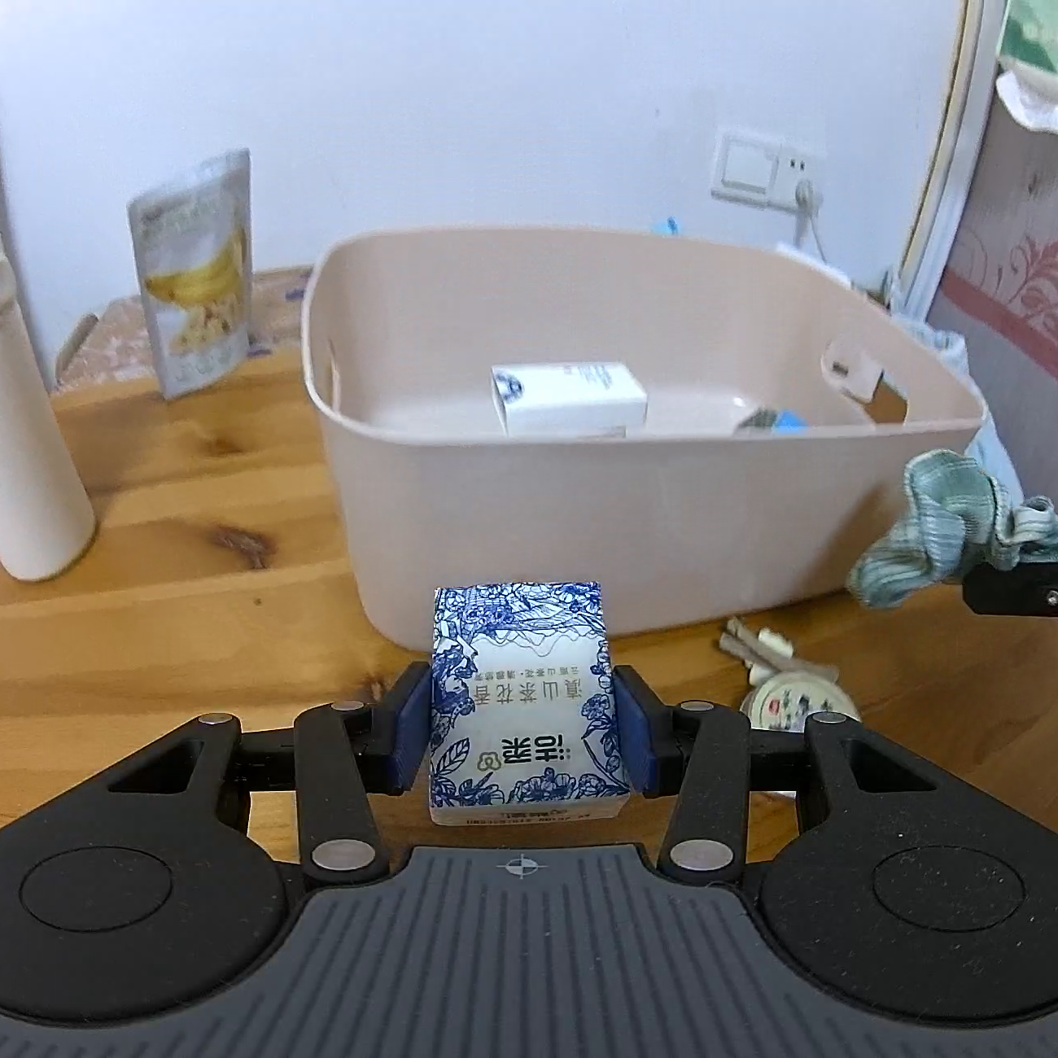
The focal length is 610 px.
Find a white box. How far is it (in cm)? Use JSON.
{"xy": [566, 397], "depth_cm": 23.6}
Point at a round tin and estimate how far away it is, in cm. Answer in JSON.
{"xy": [793, 701], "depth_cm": 21.7}
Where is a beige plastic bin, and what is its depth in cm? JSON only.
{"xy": [606, 521], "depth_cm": 18.5}
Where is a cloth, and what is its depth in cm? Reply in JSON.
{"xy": [941, 525], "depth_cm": 15.8}
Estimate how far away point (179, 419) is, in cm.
35.0
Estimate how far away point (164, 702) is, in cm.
21.2
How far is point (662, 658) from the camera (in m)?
0.25
